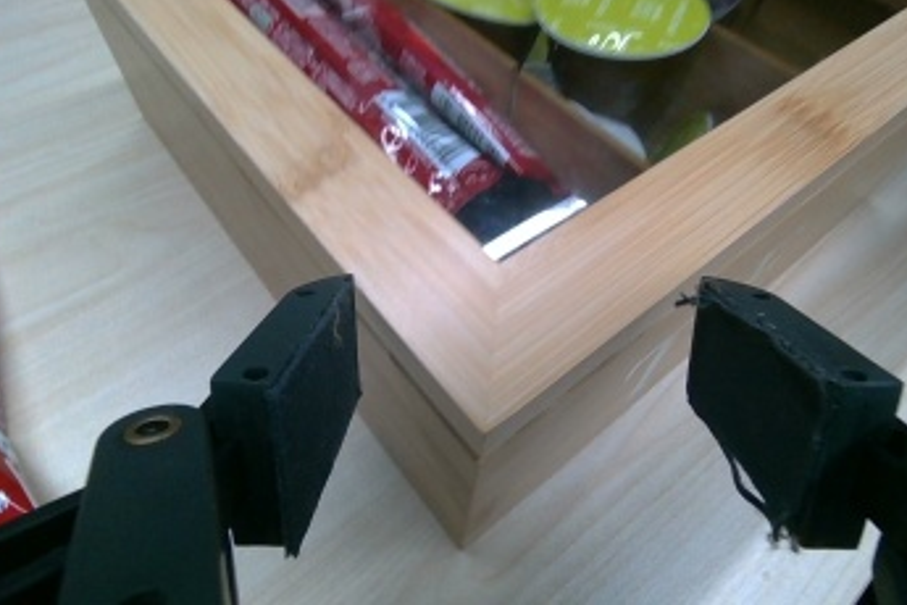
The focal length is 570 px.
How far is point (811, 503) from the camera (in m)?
0.068
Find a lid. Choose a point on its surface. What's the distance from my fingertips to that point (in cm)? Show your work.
Where the fingertips would meet: pixel (527, 327), depth ≈ 11.4 cm
Lid: pixel (619, 17), depth ≈ 17.0 cm
Forward = object depth - fingertip depth = 17.0 - 11.4 = 5.6 cm
Right of the fingertips ≈ 3.2 cm
Down from the fingertips ≈ -8.9 cm
Total distance = √(forward² + right² + down²) = √(5.6² + 3.2² + (-8.9)²) = 11.0 cm
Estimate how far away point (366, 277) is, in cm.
10.3
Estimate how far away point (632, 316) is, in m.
0.102
